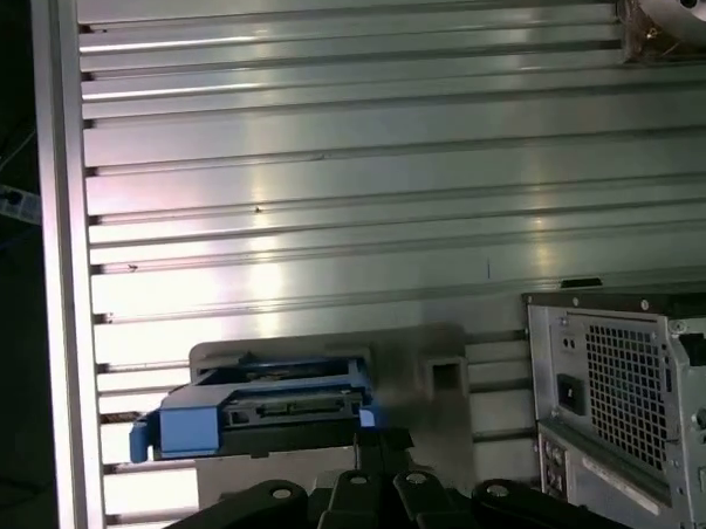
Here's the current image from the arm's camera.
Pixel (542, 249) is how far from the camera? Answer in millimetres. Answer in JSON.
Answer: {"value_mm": 384}
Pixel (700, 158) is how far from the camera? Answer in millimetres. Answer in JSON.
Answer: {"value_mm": 393}
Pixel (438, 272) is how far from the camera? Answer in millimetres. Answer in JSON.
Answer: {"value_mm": 380}
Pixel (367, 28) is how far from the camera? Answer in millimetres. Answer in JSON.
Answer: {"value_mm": 389}
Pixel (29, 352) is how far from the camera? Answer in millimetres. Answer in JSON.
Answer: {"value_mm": 1146}
